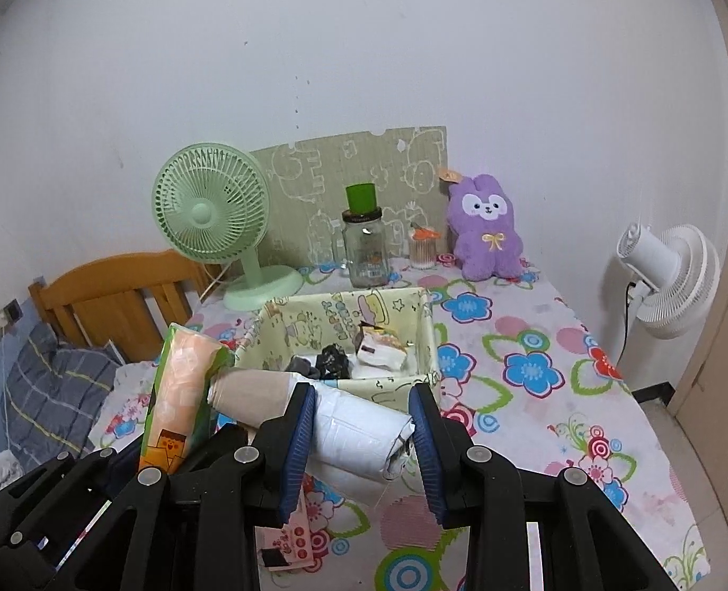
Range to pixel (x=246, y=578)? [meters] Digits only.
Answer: 0.038
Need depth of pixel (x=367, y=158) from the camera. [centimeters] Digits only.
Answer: 62.9
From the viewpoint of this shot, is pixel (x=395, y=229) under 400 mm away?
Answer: Nope.
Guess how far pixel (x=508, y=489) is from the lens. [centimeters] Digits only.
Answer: 5.9
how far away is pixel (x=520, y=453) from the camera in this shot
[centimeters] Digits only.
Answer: 26.2
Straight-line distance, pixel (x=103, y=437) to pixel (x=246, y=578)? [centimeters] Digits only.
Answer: 47.2
